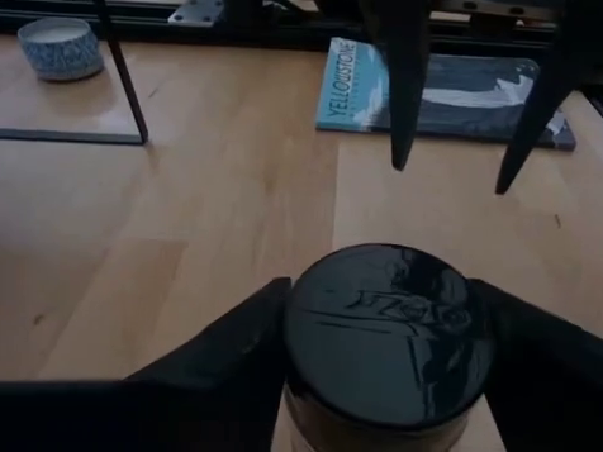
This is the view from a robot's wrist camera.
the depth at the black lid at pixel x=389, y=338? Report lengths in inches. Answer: I'd estimate 3.2 inches.
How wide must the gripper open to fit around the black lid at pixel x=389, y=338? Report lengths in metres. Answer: Maybe 0.042 metres.
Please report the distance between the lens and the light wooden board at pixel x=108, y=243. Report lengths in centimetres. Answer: I'd say 24.2 centimetres.
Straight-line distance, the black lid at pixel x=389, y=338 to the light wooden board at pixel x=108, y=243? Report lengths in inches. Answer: Roughly 8.6 inches.
